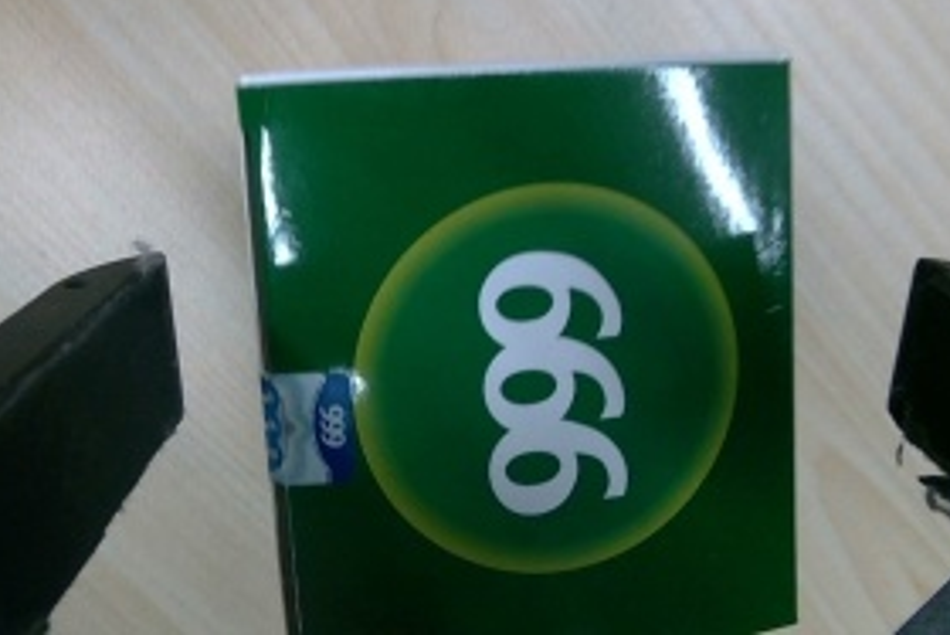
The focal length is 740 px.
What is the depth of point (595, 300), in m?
0.10
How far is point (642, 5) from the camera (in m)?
0.18
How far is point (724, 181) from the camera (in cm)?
9.8
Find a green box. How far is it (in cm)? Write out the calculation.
Pixel: (520, 219)
Edge pixels: (266, 358), (792, 344)
Span in the image = √((792 − 266)² + (358 − 344)²) = 526 px
True span ≈ 7.1 cm
Distance from the camera = focal length × true span ÷ span in the image = 740 × 7.1 ÷ 526 = 10.0 cm
